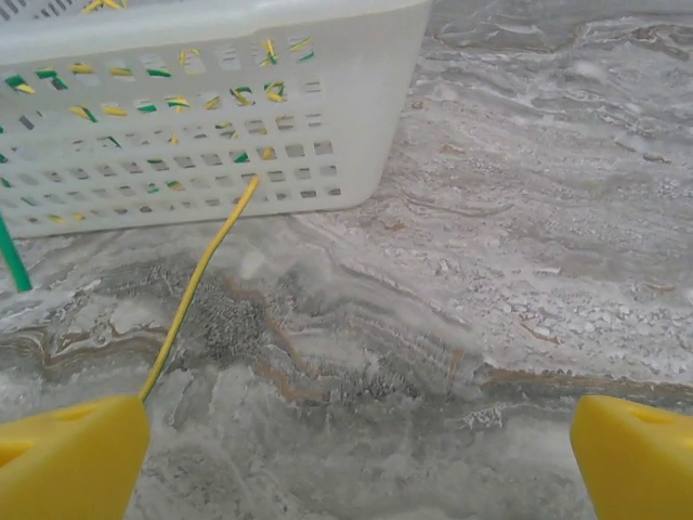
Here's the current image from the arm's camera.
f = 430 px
The surface at (612, 485) appears at a camera distance of 8.0 centimeters.
Given the surface at (93, 237) and the basket wall at (357, 119), the farther one from the lens is the surface at (93, 237).
In this image, the depth of the surface at (286, 400) is roughly 14.6 centimeters.
Given the surface at (434, 407) and the surface at (54, 244), the farther one from the lens is the surface at (54, 244).
The distance between the camera and the surface at (102, 30) comes out to 9.9 centimeters.
Looking through the camera, the surface at (619, 42) is about 27.9 centimeters away.
